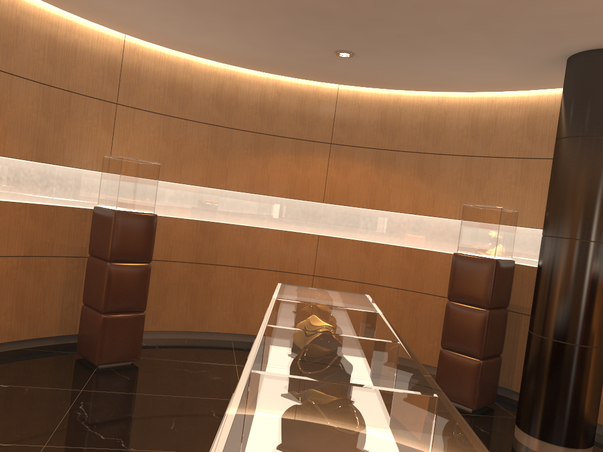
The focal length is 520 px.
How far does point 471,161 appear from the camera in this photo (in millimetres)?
6011

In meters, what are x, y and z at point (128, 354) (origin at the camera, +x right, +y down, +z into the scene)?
(-1.68, 1.24, 5.06)

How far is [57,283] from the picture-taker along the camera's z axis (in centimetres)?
534

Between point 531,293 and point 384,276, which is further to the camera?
point 384,276

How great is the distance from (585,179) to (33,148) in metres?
4.91

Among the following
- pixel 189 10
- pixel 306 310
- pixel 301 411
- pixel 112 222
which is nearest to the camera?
pixel 301 411

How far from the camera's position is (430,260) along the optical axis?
6.20 meters

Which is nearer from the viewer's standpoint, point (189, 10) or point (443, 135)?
point (189, 10)

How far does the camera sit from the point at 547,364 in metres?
4.28

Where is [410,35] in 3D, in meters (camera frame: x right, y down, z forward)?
(0.92, -1.62, 4.44)

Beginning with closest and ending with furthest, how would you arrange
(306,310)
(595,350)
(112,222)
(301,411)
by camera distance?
(301,411) < (306,310) < (595,350) < (112,222)

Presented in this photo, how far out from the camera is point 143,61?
574cm

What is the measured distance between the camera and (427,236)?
245 inches

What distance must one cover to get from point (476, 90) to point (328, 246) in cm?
250

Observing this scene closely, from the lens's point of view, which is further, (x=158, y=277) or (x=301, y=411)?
(x=158, y=277)

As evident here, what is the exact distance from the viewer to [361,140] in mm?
6466

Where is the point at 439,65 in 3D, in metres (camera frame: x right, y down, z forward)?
(1.35, -1.58, 5.13)

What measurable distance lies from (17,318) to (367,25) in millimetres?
4235

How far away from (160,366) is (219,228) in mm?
1838

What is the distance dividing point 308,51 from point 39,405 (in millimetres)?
3940

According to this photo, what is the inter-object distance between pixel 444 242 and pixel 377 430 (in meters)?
5.16

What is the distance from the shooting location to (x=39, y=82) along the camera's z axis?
16.3 ft

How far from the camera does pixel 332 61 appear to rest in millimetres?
5468
